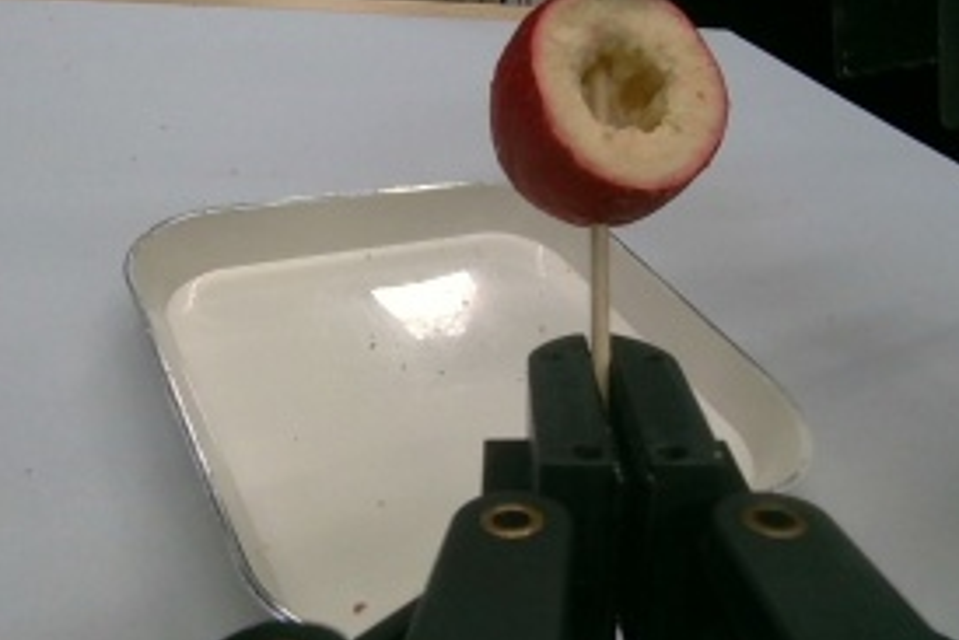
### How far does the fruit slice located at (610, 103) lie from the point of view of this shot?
84 millimetres.

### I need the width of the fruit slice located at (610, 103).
26 millimetres.

